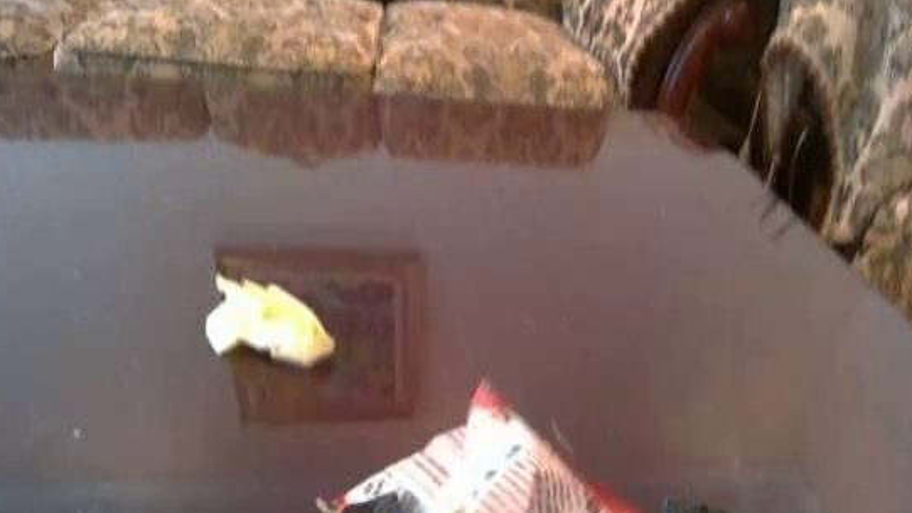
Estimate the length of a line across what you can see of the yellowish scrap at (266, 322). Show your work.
Physical size ≈ 8.1 cm
Edges: (209, 312), (331, 335)
Size in the image = √((331 − 209)² + (335 − 312)²) = 124 px
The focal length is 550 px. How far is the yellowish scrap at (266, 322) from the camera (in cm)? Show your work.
Distance from the camera = focal length × physical size ÷ size in the image = 550 × 8.1 ÷ 124 = 35.9 cm
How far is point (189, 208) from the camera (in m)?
0.480
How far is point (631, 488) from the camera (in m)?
0.302
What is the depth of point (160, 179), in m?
0.514
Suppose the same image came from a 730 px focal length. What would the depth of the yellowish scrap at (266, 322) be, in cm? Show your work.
Distance from the camera = focal length × physical size ÷ size in the image = 730 × 8.1 ÷ 124 = 47.7 cm
